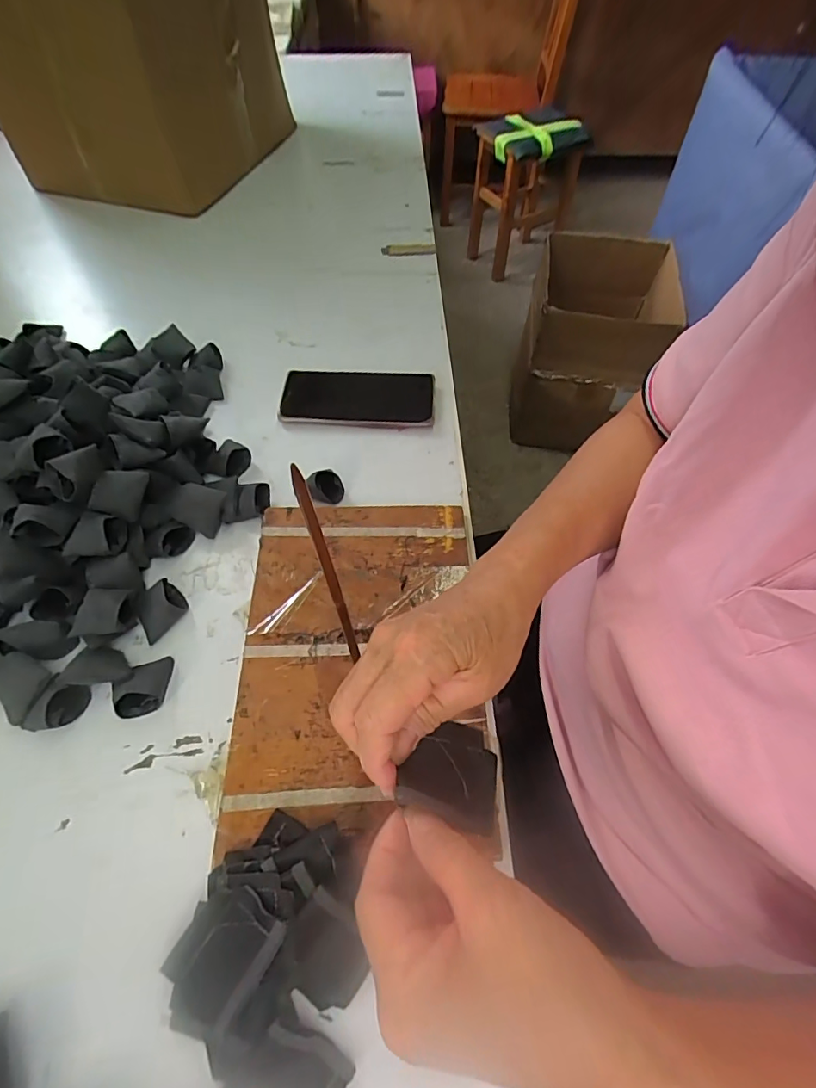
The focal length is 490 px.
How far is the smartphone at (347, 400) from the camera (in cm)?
52.8
